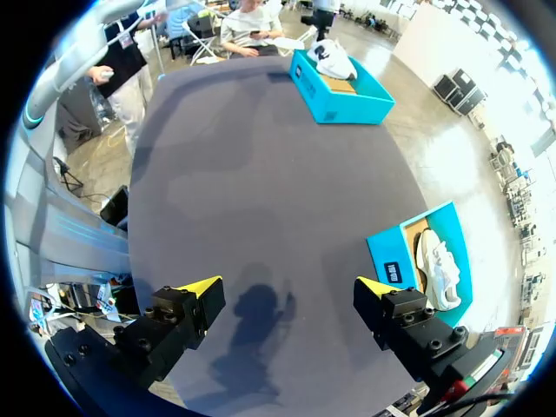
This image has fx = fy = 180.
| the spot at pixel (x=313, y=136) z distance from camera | 54.9 cm |
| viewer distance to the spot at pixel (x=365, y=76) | 58.7 cm |
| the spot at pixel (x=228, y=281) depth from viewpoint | 38.2 cm |
